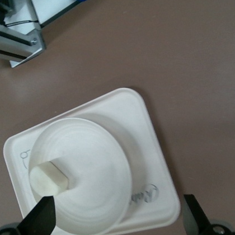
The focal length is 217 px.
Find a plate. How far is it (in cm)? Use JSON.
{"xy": [93, 169], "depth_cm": 36.8}
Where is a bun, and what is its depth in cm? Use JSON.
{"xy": [48, 178], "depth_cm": 35.1}
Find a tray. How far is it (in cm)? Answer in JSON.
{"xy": [143, 125], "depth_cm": 33.4}
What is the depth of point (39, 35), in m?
0.385
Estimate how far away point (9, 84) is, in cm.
42.6
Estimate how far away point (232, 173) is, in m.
0.297
